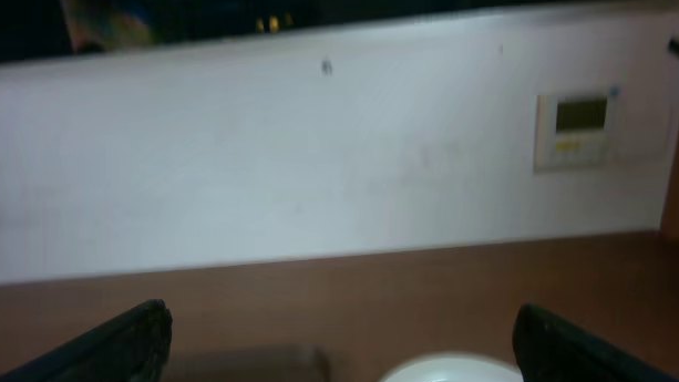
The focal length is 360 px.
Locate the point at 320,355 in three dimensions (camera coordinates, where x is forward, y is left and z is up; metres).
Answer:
(0.418, 0.022, -0.192)

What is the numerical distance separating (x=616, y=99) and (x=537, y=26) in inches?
7.29

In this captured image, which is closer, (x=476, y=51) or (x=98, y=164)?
(x=476, y=51)

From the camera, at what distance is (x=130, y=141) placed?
0.620 metres

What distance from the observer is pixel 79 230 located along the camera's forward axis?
0.668 metres

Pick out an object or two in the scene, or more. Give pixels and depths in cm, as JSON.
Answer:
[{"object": "thermostat", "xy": [582, 126], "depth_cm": 60.5}]

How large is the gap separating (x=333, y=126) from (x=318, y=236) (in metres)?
0.206

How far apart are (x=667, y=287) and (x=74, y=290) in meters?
0.955

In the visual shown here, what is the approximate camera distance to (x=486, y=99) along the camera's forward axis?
598 millimetres

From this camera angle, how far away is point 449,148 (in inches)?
24.57

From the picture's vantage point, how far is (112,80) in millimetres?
590

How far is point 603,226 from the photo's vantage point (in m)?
0.663

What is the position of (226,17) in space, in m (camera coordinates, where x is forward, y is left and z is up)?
(0.576, 0.183, 0.282)

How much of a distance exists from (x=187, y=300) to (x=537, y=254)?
1.959 feet

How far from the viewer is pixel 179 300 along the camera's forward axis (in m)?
0.590

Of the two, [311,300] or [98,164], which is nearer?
[311,300]

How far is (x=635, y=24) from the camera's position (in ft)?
1.835
